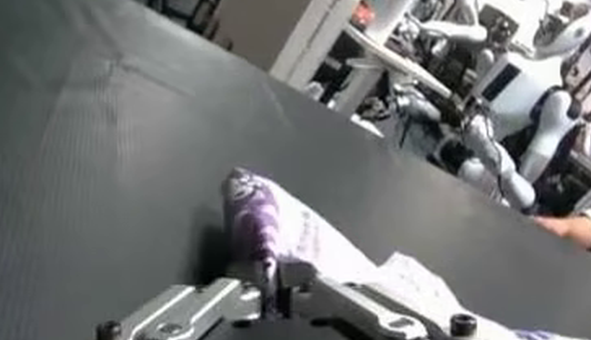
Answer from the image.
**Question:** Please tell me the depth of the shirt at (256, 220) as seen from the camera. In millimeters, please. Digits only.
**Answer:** 273

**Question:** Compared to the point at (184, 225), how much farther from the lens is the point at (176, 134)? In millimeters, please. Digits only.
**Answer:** 75

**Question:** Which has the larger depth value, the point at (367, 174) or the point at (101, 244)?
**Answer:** point at (367, 174)

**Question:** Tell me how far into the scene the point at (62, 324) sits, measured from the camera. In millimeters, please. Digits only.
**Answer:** 192

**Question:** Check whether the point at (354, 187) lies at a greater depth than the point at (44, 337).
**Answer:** Yes

